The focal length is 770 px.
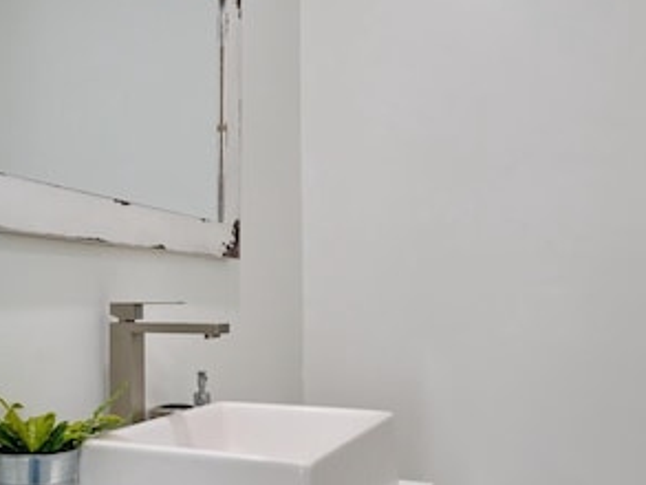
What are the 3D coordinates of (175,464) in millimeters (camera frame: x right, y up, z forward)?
(-182, -272, 919)

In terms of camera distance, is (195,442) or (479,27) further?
(479,27)

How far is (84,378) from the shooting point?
116 centimetres

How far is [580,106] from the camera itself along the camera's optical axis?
2033 millimetres

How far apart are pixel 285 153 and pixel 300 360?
583 millimetres

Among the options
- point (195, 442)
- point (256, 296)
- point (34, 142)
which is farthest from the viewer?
point (256, 296)

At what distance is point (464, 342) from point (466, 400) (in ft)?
0.49

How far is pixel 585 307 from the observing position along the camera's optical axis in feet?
6.58

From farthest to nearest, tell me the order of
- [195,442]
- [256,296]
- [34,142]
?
1. [256,296]
2. [195,442]
3. [34,142]

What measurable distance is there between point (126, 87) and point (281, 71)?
0.81 m

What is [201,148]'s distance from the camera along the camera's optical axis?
1585 mm

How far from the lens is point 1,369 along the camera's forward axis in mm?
971

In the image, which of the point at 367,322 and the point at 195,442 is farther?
the point at 367,322

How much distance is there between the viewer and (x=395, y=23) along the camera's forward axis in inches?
85.6

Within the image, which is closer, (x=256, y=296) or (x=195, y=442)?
(x=195, y=442)

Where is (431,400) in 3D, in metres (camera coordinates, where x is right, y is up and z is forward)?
(0.28, -0.42, 2.09)

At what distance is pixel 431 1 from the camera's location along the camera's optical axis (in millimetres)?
2149

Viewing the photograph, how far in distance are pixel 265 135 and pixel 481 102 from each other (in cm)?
57

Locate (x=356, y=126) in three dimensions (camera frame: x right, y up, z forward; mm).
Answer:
(83, 320, 2192)

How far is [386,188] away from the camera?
7.09 feet

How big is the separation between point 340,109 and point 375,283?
499mm

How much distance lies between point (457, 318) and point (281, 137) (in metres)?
0.67

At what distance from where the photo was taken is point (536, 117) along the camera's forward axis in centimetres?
206
